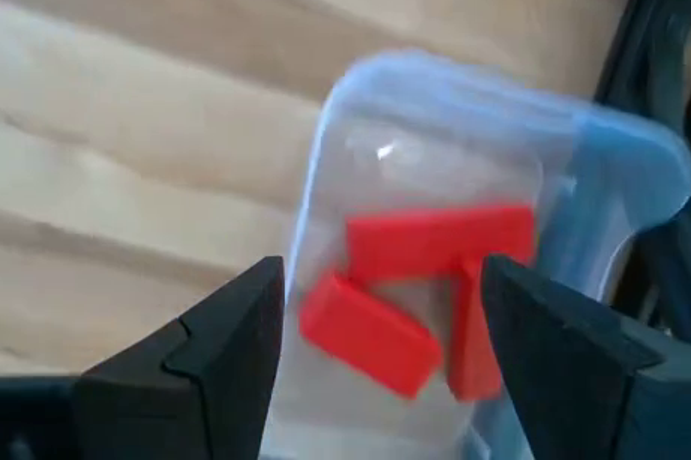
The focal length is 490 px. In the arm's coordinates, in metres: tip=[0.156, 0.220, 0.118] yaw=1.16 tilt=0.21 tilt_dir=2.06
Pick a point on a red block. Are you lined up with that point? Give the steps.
Red block: at (357, 327)
Where the gripper would land: (327, 178)
Offset right in the picture ≈ 0.010 m
Offset up in the picture ≈ -0.061 m
Picture right, in the arm's axes = (cos(yaw), sin(yaw)) = (cos(1.16), sin(1.16)) = (0.399, 0.917)
Picture up, in the arm's axes = (-sin(yaw), cos(yaw)) = (-0.917, 0.399)
Move = offset right × picture right + offset up × picture up = 0.010 × (0.399, 0.917) + (-0.061) × (-0.917, 0.399) = (0.060, -0.015) m
Goal = tip + move = (0.156, 0.220) + (0.060, -0.015) = (0.216, 0.205) m
Distance to move = √(0.060² + (-0.015)²) = 0.062 m
Lined up (within 0.02 m)? 0.062 ≥ 0.02, so no
